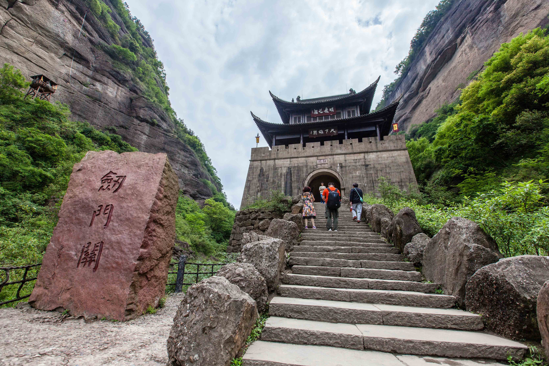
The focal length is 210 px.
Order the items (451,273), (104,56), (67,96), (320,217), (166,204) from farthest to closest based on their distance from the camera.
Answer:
1. (104,56)
2. (67,96)
3. (320,217)
4. (166,204)
5. (451,273)

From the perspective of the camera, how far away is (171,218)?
3203 mm

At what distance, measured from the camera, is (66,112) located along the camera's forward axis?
39.7ft

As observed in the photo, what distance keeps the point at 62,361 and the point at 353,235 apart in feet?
15.6

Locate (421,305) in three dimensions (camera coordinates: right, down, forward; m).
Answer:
(1.60, 1.34, 2.35)

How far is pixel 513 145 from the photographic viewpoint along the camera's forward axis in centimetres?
766

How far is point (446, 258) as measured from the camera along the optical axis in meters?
2.54

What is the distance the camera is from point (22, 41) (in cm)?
1391

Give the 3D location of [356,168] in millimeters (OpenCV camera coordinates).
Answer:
(4698, -831, 12375)

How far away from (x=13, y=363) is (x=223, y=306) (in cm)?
155

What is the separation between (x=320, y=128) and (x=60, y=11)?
21978mm

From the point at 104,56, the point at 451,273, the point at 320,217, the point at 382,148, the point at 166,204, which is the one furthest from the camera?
the point at 104,56

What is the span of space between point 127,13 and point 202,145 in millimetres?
17248

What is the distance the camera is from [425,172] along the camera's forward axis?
13664 millimetres

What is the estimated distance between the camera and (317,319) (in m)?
2.14

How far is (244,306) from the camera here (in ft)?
5.40

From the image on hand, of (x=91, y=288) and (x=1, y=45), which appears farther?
(x=1, y=45)

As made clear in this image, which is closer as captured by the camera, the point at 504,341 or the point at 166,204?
the point at 504,341

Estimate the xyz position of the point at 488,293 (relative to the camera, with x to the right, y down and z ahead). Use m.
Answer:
(1.92, 0.99, 1.93)

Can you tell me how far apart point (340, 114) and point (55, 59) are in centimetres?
2145

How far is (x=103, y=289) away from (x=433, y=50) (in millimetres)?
39312

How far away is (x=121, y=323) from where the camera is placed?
2373 millimetres

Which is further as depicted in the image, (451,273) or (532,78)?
(532,78)
